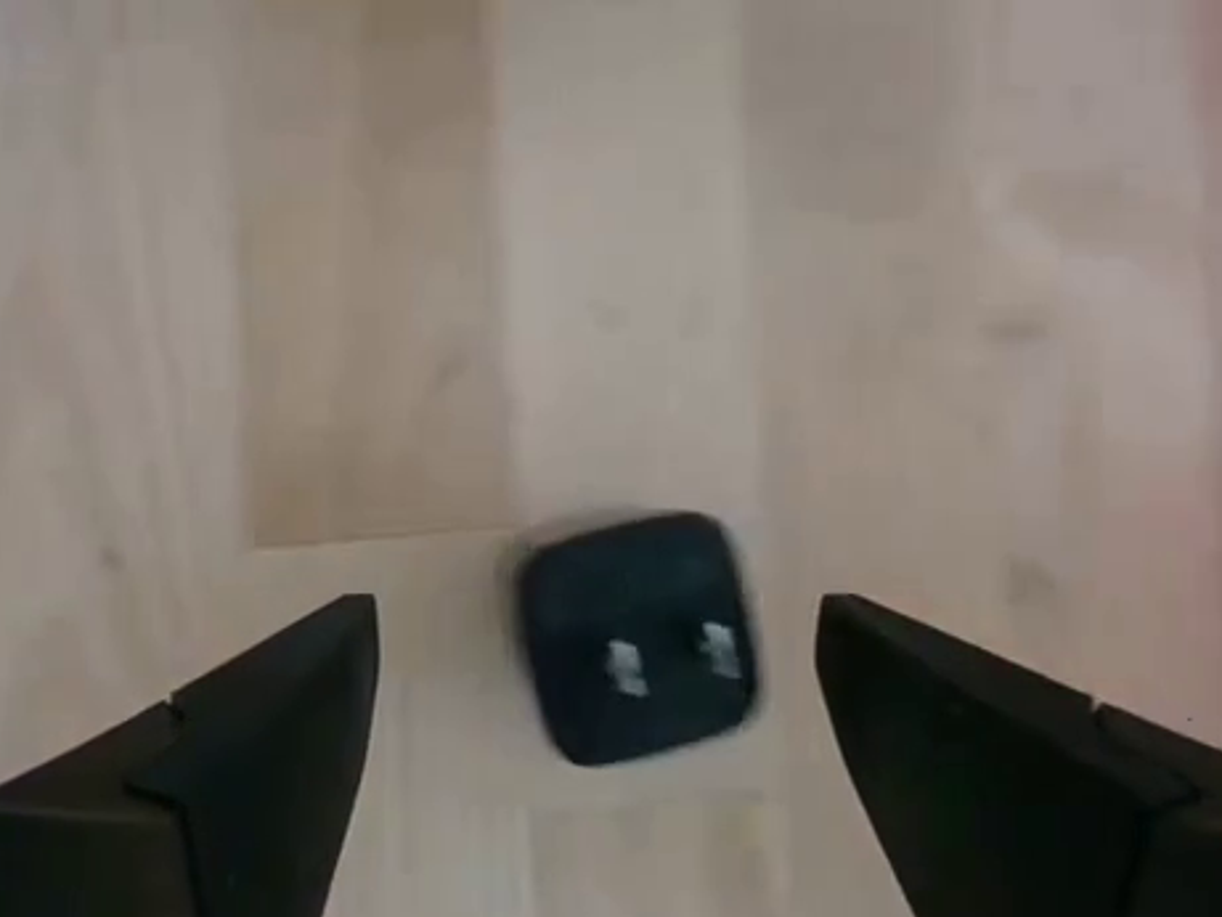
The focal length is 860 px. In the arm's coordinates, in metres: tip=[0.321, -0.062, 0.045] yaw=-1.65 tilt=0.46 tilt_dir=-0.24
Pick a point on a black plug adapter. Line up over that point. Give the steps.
Black plug adapter: at (634, 640)
Going straight down, the gripper lands at: (589, 625)
Offset right in the image ≈ 0.006 m
Offset up in the image ≈ -0.002 m
Image right, in the arm's axes = (cos(yaw), sin(yaw)) = (cos(-1.65), sin(-1.65)) = (-0.079, -0.997)
Image up, in the arm's axes = (-sin(yaw), cos(yaw)) = (0.997, -0.079)
Move = offset right * image right + offset up * image up = 0.006 * (-0.079, -0.997) + (-0.002) * (0.997, -0.079) = (-0.002, -0.006) m
Target = tip + move = (0.321, -0.062) + (-0.002, -0.006) = (0.319, -0.068) m
Length of the move = sqrt((-0.002)^2 + (-0.006)^2) = 0.006 m
Lined up before moving (within 0.02 m)? 0.006 < 0.02, so yes
